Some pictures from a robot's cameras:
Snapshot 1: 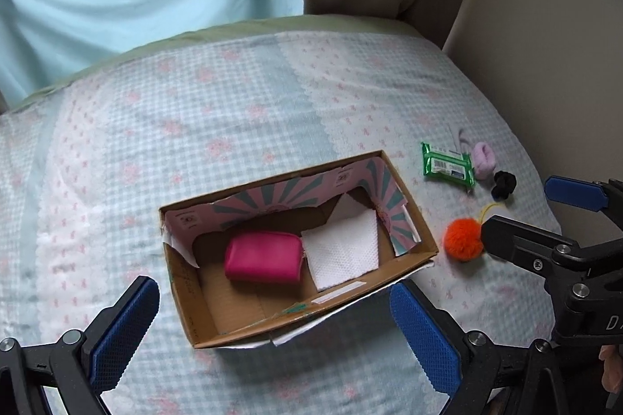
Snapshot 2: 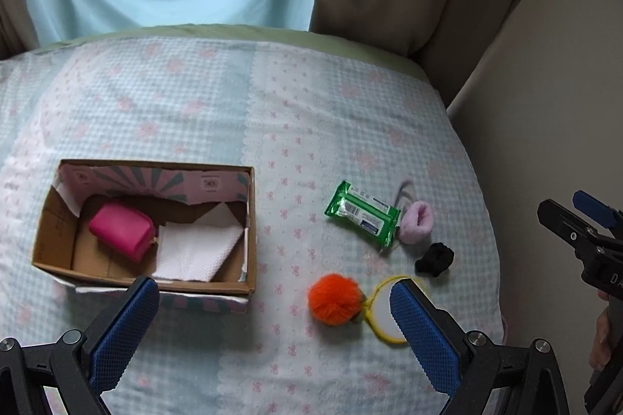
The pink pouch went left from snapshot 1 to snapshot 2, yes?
yes

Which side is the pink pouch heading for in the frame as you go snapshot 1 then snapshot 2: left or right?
left

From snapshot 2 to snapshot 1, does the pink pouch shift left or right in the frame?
right

